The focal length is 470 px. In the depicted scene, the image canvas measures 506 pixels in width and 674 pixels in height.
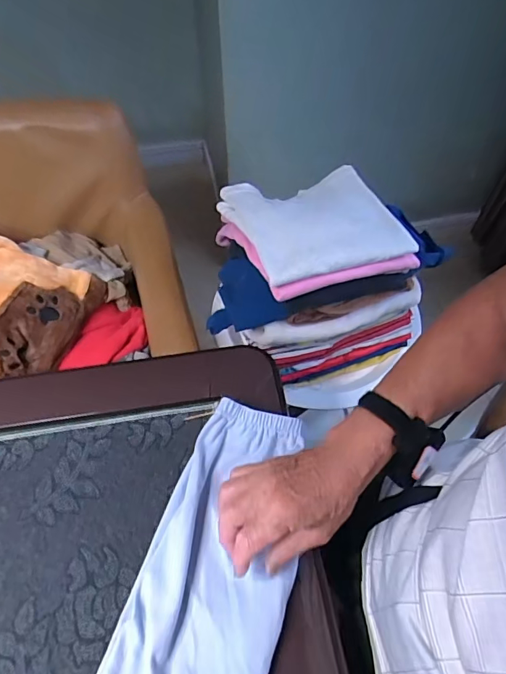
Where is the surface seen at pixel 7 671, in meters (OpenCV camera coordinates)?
(-0.238, 0.324, 0.454)

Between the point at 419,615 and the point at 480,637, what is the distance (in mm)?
80

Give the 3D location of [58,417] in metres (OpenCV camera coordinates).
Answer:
(-0.247, 0.102, 0.595)

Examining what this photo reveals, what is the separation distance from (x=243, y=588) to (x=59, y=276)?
705 millimetres

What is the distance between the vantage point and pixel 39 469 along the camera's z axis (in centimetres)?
55.9

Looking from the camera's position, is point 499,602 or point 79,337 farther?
point 79,337

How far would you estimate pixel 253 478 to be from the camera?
462 mm

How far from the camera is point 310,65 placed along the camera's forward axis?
84.5 cm

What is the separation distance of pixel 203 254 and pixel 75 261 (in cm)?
59.5

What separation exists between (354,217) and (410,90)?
2.132ft

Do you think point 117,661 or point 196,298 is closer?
point 117,661

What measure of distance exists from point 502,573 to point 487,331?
0.692 feet

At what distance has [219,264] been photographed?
1572mm

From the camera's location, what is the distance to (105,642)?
18.37 inches

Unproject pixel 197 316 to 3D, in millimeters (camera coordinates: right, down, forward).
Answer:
(-186, -68, 1566)

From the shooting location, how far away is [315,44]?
0.785m

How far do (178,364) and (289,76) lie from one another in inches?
23.09

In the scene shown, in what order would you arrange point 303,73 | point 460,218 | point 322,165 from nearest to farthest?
point 303,73 → point 322,165 → point 460,218

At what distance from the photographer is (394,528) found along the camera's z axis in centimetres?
49.2

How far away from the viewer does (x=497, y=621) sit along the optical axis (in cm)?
31.6

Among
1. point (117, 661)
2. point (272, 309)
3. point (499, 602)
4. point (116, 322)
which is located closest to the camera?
point (499, 602)

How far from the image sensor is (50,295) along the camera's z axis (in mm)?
891

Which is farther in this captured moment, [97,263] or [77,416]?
[97,263]
